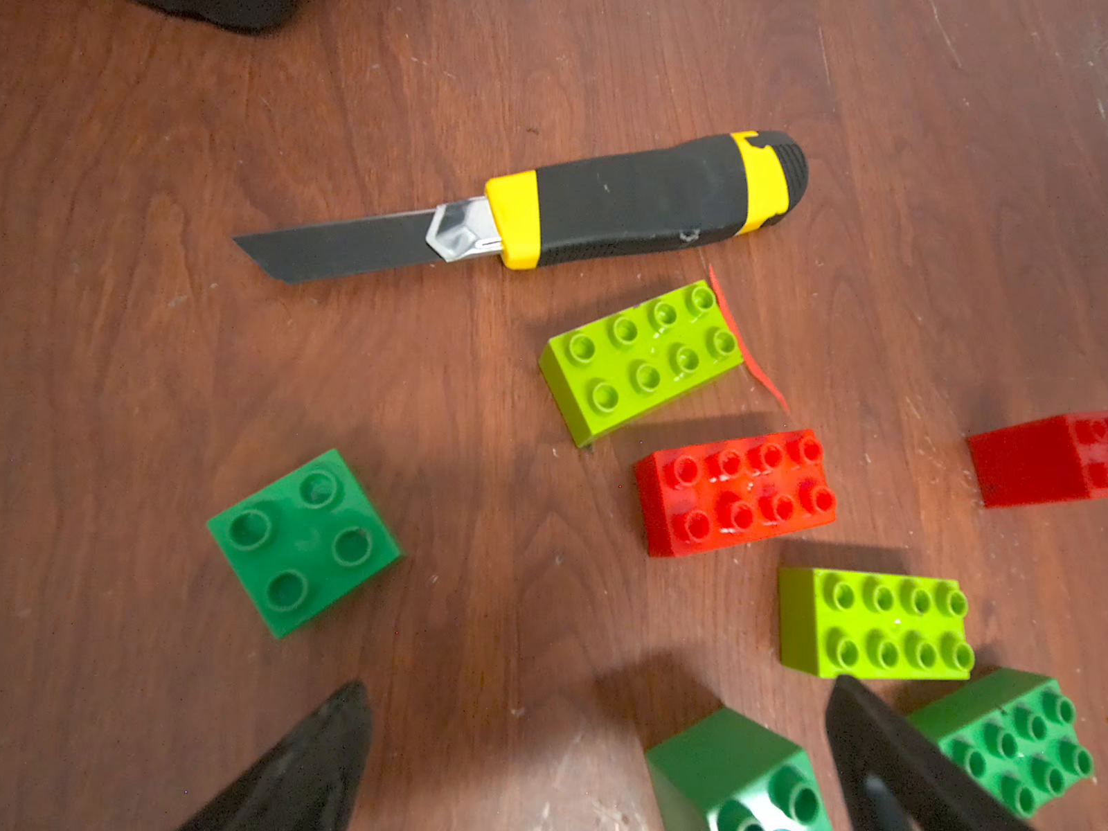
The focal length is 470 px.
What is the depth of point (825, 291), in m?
0.208
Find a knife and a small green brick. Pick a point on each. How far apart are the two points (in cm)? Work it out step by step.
Knife: pixel (595, 201), depth ~ 16.4 cm
Small green brick: pixel (738, 775), depth ~ 11.8 cm
Gap in the image plane ~ 16.2 cm
Depth gap = 16.4 - 11.8 = 4.6 cm
Straight-line distance = sqrt(gap in the image plane**2 + depth gap**2) = sqrt(16.2**2 + 4.6**2) = 16.8 cm
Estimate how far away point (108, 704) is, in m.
0.112
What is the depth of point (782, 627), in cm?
16.5
